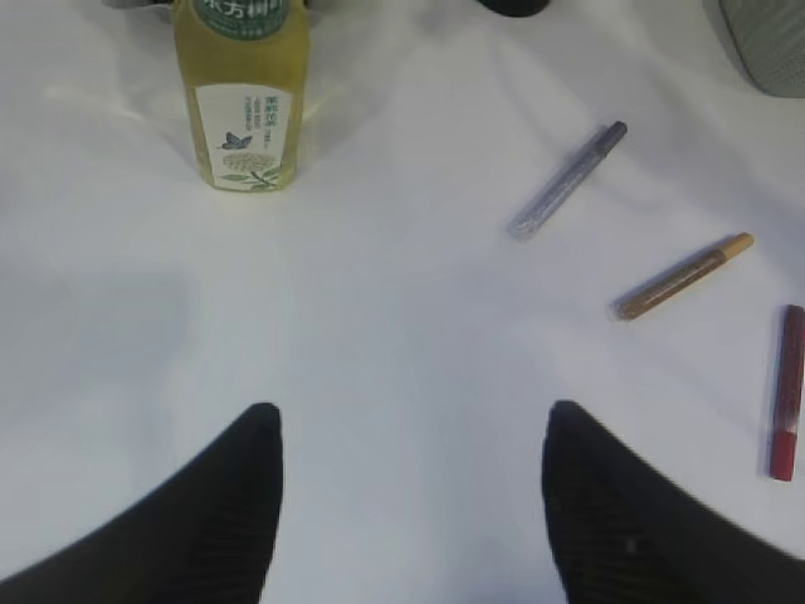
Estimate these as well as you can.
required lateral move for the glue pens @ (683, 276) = right
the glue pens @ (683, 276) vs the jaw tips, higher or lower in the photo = higher
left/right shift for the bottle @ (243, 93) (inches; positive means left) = 3.1
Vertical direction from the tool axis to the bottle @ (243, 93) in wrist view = up
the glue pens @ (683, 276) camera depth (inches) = 17.6
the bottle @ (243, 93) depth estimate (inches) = 11.3
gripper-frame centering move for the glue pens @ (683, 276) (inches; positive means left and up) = [-7.7, -3.3]
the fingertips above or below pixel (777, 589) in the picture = above
